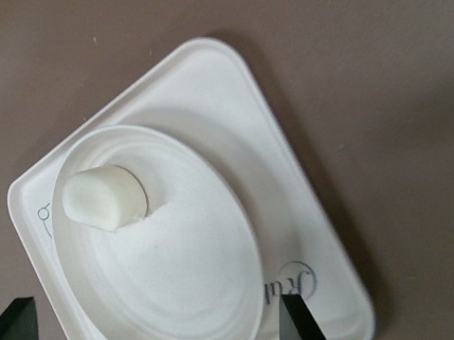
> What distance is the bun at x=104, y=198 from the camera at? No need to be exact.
approximately 29 centimetres
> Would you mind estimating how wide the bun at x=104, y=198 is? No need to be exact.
approximately 6 centimetres
